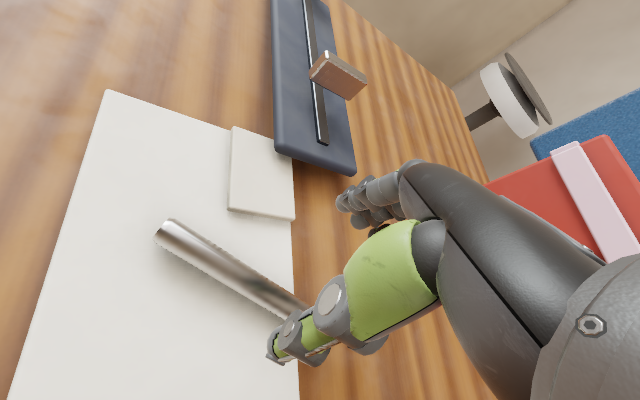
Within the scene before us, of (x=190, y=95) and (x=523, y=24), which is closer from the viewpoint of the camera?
(x=190, y=95)

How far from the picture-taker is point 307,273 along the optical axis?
0.246 m

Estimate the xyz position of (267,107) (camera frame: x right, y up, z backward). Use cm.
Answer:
(-5.6, 9.9, -29.8)

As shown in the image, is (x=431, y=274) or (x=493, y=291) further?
(x=431, y=274)

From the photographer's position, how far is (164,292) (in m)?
0.170

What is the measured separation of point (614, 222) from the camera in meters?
0.297

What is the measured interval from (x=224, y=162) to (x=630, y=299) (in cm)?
23.3

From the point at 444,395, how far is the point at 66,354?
32.4 cm

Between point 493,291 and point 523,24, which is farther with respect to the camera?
point 523,24

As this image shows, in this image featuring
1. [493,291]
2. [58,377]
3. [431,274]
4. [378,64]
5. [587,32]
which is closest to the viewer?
[493,291]

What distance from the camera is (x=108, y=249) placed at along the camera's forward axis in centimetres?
16.1

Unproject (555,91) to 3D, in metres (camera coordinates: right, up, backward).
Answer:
(1.588, 0.732, -1.877)

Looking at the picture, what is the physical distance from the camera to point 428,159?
50.4 cm

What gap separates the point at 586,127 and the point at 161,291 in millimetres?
1500

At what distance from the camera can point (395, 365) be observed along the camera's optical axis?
266mm

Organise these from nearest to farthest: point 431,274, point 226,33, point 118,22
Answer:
point 431,274, point 118,22, point 226,33

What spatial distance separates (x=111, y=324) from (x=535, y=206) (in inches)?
17.72

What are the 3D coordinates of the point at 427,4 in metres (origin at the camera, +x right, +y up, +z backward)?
(0.710, 1.291, -1.837)

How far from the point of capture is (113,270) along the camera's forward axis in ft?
0.522

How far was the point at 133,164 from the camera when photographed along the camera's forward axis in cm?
18.8

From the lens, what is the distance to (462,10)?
1.895 m

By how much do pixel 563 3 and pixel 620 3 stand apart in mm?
309

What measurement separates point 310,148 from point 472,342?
0.734 ft
